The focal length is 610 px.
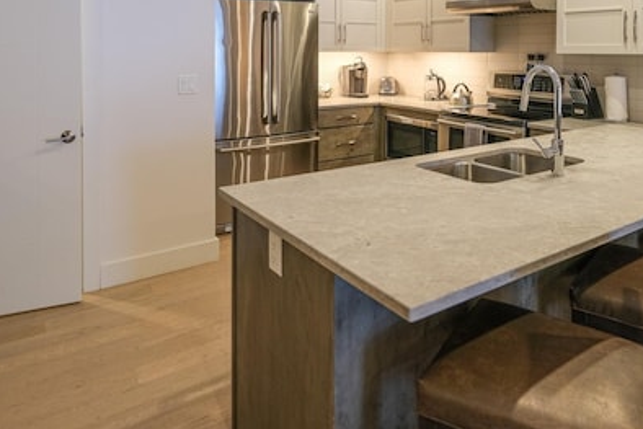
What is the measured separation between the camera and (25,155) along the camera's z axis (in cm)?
310

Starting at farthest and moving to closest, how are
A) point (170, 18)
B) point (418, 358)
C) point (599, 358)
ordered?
point (170, 18), point (418, 358), point (599, 358)

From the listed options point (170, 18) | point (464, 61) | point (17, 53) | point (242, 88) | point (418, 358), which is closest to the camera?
point (418, 358)

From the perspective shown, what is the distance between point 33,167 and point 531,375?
273 cm

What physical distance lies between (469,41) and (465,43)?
1.1 inches

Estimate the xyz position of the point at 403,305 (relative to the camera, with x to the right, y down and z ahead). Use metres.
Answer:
(0.15, 0.16, 1.08)

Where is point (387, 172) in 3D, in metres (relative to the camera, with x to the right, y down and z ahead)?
(0.24, -0.15, 2.20)

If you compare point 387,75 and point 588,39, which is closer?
point 588,39

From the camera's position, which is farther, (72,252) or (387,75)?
(387,75)

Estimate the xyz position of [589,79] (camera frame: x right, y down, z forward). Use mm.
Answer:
(1799, -908, 4041)

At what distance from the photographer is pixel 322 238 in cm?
143

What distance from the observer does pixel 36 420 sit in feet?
7.38

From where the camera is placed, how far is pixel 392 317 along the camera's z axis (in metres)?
1.48

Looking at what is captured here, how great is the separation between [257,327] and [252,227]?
0.29 m

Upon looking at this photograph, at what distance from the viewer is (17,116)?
3043mm

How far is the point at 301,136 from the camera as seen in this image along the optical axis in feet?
15.6

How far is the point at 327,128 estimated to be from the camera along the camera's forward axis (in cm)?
509

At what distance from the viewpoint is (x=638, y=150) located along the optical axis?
8.78 feet

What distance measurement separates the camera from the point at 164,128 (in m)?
3.65

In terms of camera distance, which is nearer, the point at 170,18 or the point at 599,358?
the point at 599,358

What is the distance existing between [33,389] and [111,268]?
1.16 m

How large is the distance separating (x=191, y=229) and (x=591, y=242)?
2852 millimetres

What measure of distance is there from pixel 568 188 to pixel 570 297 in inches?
14.1
